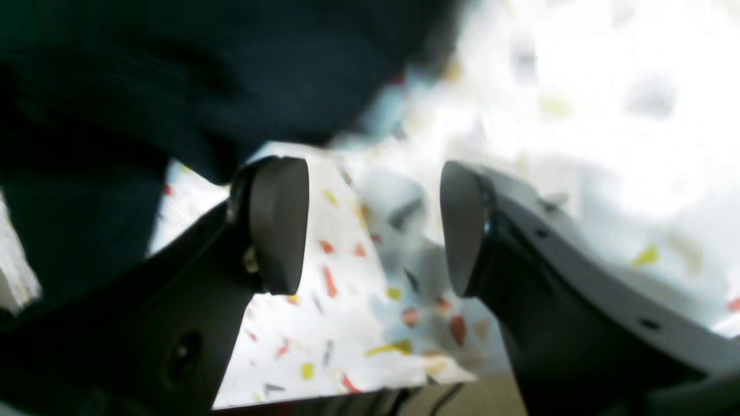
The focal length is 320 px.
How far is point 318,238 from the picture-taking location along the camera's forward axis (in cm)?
17.0

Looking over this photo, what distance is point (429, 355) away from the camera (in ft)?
0.494

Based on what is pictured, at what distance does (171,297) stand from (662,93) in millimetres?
139

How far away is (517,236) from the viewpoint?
0.075 meters

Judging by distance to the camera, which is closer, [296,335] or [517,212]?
[517,212]

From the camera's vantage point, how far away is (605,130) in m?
0.101

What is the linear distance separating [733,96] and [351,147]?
0.124 metres

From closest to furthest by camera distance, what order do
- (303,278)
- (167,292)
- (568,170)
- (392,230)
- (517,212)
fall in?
(167,292), (517,212), (568,170), (392,230), (303,278)

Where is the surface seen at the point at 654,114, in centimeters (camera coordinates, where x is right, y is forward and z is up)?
(8.6, 9.5, 2.8)

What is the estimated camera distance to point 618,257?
0.107 m

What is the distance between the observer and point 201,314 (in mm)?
70

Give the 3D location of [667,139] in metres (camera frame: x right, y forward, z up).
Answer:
(0.089, 0.094, 0.021)

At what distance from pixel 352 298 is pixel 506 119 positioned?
11.3 centimetres

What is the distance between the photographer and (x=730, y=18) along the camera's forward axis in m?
0.083

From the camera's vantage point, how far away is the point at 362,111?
13.0 cm

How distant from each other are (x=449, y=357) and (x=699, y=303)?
9.1 centimetres

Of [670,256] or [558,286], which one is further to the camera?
[670,256]

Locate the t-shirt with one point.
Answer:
(201,75)
